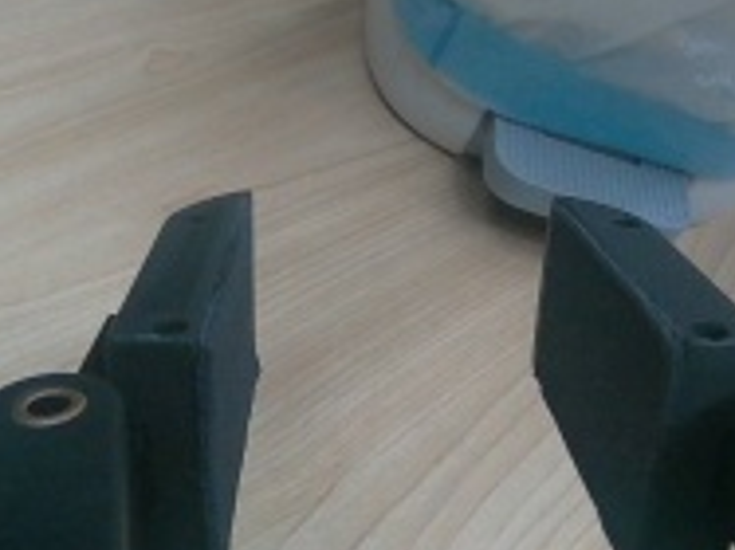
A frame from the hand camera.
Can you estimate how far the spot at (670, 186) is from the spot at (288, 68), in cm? About 13.6 centimetres apart.
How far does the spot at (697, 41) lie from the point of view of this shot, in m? Somewhere near 0.237 metres.
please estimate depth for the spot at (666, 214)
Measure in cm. 27.0 centimetres or so.
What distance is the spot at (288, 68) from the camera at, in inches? 11.9 inches.
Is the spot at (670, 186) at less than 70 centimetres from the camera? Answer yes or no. Yes
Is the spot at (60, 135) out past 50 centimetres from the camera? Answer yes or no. No
